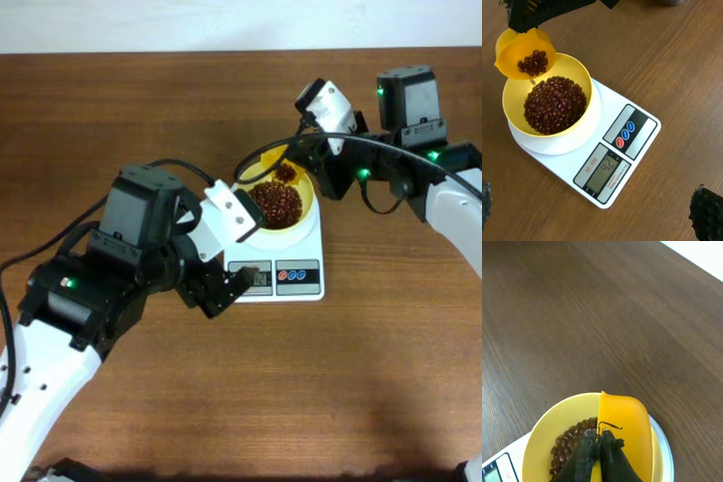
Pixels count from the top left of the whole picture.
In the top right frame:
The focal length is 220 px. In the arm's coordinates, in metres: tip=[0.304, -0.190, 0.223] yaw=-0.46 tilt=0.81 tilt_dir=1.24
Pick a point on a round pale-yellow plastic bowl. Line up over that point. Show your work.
Round pale-yellow plastic bowl: at (555, 104)
Where the gripper would land: (613, 199)
Error right in the image ~ -0.079 m
Error up in the image ~ 0.128 m
Image right, in the arm's axes = (cos(yaw), sin(yaw)) = (cos(-0.46), sin(-0.46)) = (0.896, -0.444)
Image up, in the arm's axes = (-sin(yaw), cos(yaw)) = (0.444, 0.896)
Move = error right * image right + error up * image up = -0.079 * (0.896, -0.444) + 0.128 * (0.444, 0.896) = (-0.014, 0.150) m
Goal = tip + move = (0.304, -0.190) + (-0.014, 0.150) = (0.290, -0.040) m
Distance to move = sqrt((-0.014)**2 + 0.150**2) = 0.151 m
Lined up before the move (within 0.02 m)? 0.151 >= 0.02, so no
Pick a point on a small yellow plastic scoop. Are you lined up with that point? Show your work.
Small yellow plastic scoop: at (513, 49)
Where the gripper would land: (613, 199)
Error right in the image ~ -0.092 m
Error up in the image ~ 0.143 m
Image right, in the arm's axes = (cos(yaw), sin(yaw)) = (cos(-0.46), sin(-0.46)) = (0.896, -0.444)
Image up, in the arm's axes = (-sin(yaw), cos(yaw)) = (0.444, 0.896)
Move = error right * image right + error up * image up = -0.092 * (0.896, -0.444) + 0.143 * (0.444, 0.896) = (-0.019, 0.169) m
Goal = tip + move = (0.304, -0.190) + (-0.019, 0.169) = (0.285, -0.021) m
Distance to move = sqrt((-0.019)**2 + 0.169**2) = 0.170 m
Lined up (within 0.02 m)? 0.170 >= 0.02, so no
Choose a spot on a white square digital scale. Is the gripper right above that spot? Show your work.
White square digital scale: at (609, 106)
Where the gripper would land: (613, 199)
Error right in the image ~ -0.003 m
Error up in the image ~ 0.134 m
Image right, in the arm's axes = (cos(yaw), sin(yaw)) = (cos(-0.46), sin(-0.46)) = (0.896, -0.444)
Image up, in the arm's axes = (-sin(yaw), cos(yaw)) = (0.444, 0.896)
Move = error right * image right + error up * image up = -0.003 * (0.896, -0.444) + 0.134 * (0.444, 0.896) = (0.057, 0.121) m
Goal = tip + move = (0.304, -0.190) + (0.057, 0.121) = (0.361, -0.069) m
Distance to move = sqrt(0.057**2 + 0.121**2) = 0.134 m
Lined up (within 0.02 m)? 0.134 >= 0.02, so no
